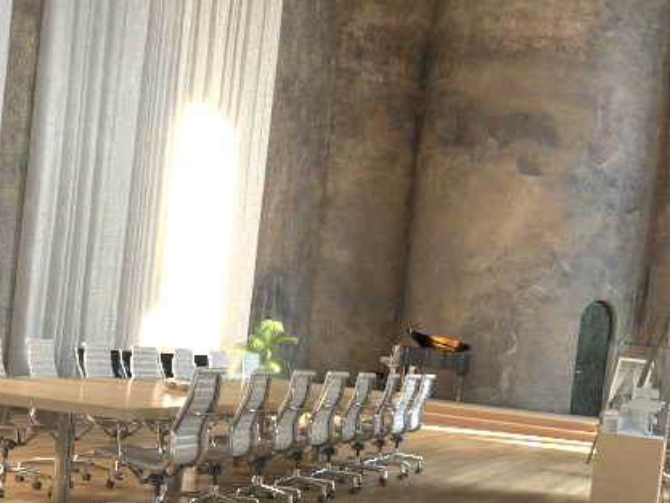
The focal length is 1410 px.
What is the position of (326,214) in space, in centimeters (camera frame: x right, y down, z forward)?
(-14, -70, 2852)

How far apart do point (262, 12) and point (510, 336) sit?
769 centimetres

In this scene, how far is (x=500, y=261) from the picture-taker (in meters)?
27.2

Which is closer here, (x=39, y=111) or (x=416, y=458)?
(x=416, y=458)

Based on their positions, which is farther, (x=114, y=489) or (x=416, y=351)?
(x=416, y=351)

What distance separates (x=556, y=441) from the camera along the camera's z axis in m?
23.3

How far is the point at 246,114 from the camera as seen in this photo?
23.6 metres

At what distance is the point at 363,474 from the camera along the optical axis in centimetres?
1357

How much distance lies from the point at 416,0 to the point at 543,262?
617cm

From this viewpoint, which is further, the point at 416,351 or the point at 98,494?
the point at 416,351

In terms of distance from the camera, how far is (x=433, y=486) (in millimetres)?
13162

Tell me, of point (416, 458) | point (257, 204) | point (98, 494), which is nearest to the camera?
point (98, 494)

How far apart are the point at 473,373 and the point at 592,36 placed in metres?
6.79

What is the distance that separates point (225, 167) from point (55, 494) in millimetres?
14187

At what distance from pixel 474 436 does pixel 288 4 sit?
846 centimetres

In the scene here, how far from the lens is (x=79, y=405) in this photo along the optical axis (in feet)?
26.2

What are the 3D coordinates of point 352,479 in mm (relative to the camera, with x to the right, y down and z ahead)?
(137, 1901, 11761)

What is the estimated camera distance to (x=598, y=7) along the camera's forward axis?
27353 mm

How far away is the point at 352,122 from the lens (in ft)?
94.2

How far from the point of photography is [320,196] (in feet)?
93.0

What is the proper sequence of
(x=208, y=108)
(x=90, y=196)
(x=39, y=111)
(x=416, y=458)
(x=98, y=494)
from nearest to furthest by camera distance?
(x=98, y=494)
(x=416, y=458)
(x=39, y=111)
(x=90, y=196)
(x=208, y=108)

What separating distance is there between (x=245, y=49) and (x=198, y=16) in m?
1.96

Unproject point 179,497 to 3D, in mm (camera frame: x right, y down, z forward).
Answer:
(-1134, 1785, 10316)
